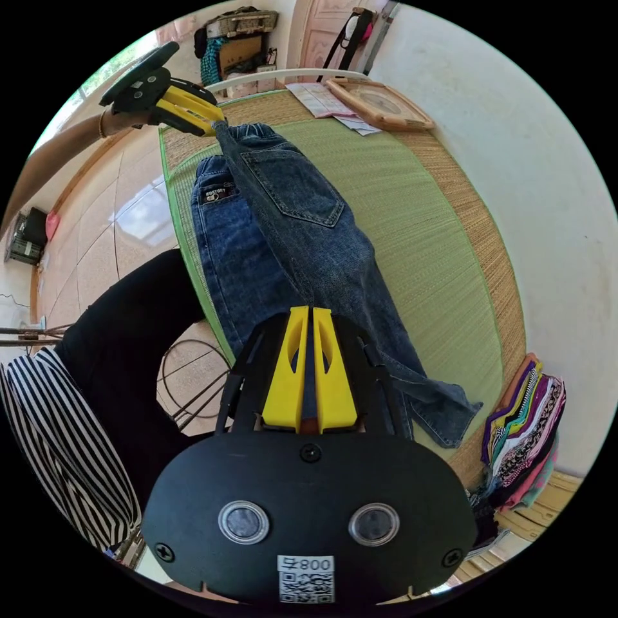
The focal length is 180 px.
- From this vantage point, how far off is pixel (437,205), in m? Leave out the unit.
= 0.430
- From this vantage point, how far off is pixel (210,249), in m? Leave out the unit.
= 0.320
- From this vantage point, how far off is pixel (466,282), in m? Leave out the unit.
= 0.435
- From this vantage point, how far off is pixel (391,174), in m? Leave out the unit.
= 0.413
